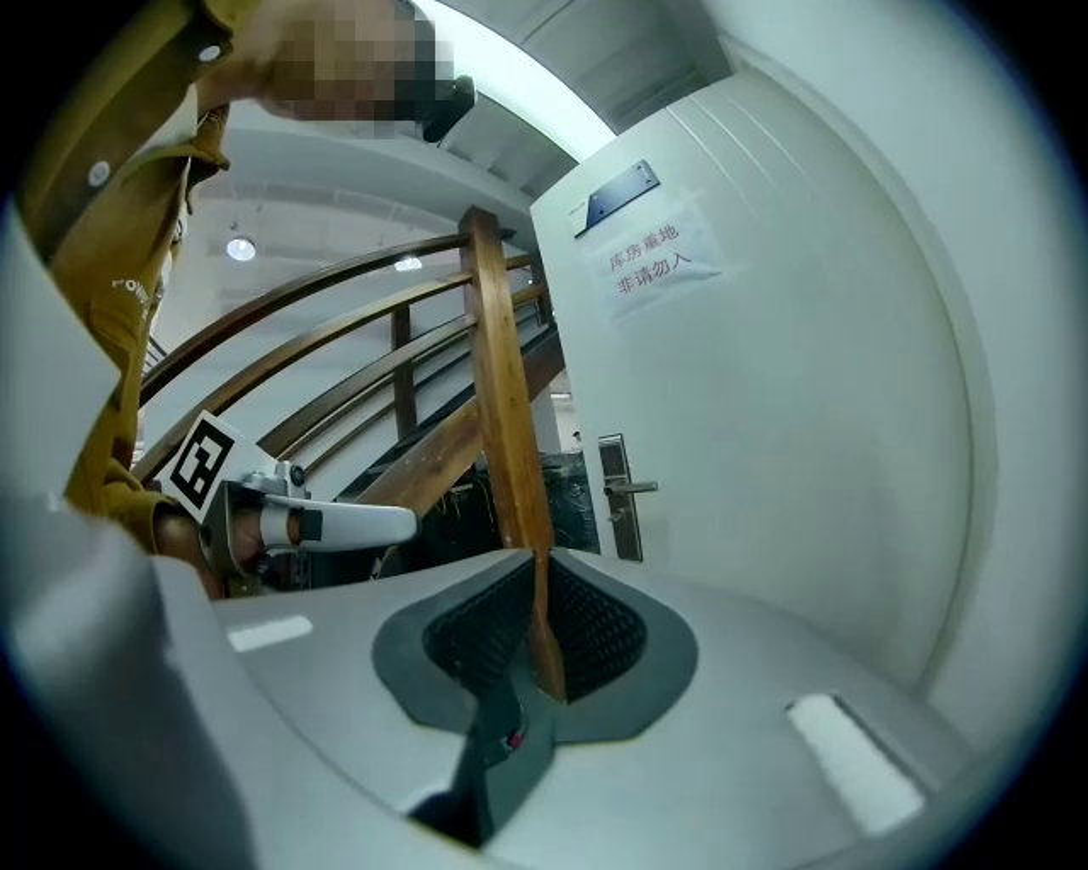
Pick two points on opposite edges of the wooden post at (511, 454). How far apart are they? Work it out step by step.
Actual size ≈ 18.5 cm
Endpoints: (489, 458), (536, 450)
Size in pixels = √((536 − 489)² + (458 − 450)²) = 48 px
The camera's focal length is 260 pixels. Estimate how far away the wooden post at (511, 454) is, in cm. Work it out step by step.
Depth = focal length × actual size / size in pixels = 260 × 18.5 / 48 = 100.2 cm
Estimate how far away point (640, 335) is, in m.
0.58
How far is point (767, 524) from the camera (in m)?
0.41
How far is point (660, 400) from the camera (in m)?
0.56
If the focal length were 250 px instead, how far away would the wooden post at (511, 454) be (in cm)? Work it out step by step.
Depth = focal length × actual size / size in pixels = 250 × 18.5 / 48 = 96.4 cm
